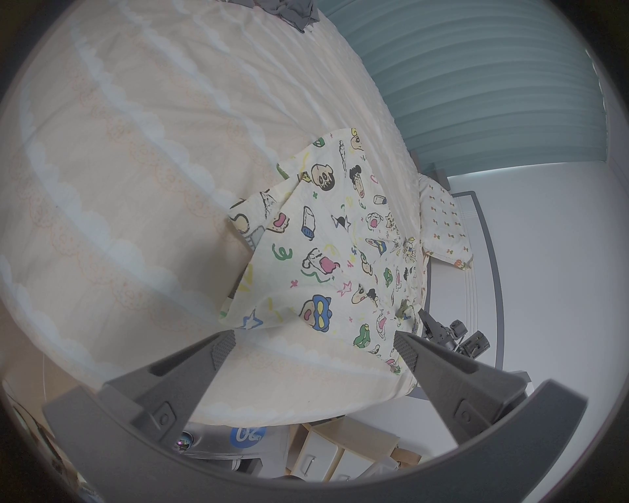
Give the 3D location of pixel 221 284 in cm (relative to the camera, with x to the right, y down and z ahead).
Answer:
(-6.9, 2.4, 11.8)

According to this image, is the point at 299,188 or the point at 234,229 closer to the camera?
the point at 234,229

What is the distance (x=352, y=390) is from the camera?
24.4 cm

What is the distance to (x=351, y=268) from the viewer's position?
21.1cm

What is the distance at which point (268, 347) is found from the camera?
14.1cm

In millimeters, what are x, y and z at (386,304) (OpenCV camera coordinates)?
(163, 118, 349)

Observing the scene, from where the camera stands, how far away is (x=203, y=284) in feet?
0.353

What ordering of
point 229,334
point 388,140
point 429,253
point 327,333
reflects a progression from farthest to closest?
point 429,253 → point 388,140 → point 327,333 → point 229,334

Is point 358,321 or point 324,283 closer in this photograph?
point 324,283

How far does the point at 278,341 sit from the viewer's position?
0.150 m

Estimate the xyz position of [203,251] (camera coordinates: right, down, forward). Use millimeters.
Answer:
(-79, 0, 110)

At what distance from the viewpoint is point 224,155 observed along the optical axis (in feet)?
0.408

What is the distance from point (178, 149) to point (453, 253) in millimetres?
1150

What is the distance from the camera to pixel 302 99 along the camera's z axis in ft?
0.669

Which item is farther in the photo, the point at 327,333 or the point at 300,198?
the point at 327,333

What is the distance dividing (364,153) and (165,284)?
366mm

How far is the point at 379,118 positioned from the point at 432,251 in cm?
72.5

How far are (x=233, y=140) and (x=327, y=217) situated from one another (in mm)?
127

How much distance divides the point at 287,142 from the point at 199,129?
9.9 cm

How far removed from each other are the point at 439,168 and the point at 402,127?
55.9 centimetres

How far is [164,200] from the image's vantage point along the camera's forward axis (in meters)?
0.090

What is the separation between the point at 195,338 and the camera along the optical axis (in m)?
0.097

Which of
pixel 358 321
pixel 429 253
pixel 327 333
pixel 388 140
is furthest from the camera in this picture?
pixel 429 253
